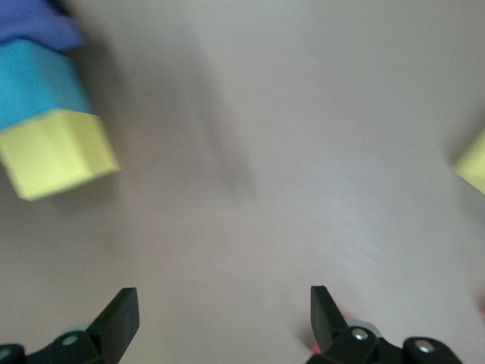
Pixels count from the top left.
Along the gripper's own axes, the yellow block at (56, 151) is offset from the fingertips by 0.147 m left, 0.077 m up and 0.093 m forward.
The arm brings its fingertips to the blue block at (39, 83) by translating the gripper 0.156 m left, 0.132 m up and 0.092 m forward.
